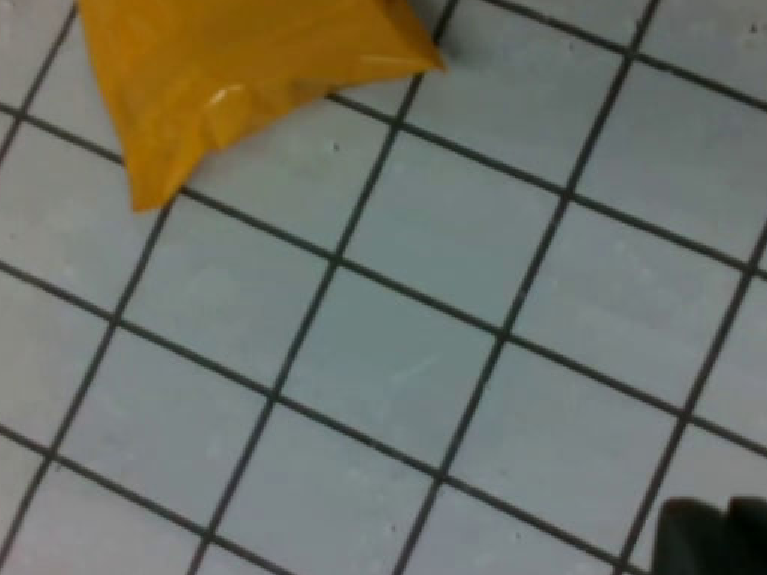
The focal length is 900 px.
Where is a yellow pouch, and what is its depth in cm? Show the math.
Position in the image: (212, 39)
Endpoints: (101, 91), (406, 1)
Size in the image = sqrt((406 - 101)**2 + (91 - 1)**2) = 318 px
True size ~ 8.4 cm
Distance = focal length * true size / size in the image = 900 * 8.4 / 318 = 23.8 cm
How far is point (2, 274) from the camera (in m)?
0.252
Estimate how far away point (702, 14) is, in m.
0.240
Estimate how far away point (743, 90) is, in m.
0.236
